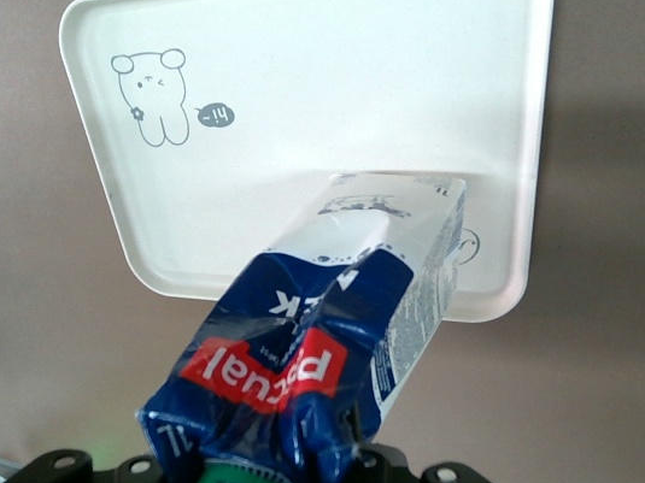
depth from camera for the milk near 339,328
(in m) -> It's roughly 0.130 meters from the lens.
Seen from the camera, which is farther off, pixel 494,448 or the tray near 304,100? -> Pixel 494,448, it's more distant.
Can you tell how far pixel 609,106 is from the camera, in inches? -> The depth is 9.6 inches.
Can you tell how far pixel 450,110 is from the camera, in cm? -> Somewhere near 26.8 centimeters.
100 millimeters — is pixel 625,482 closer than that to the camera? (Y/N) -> N
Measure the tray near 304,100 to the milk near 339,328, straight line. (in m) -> Roughly 0.200 meters.
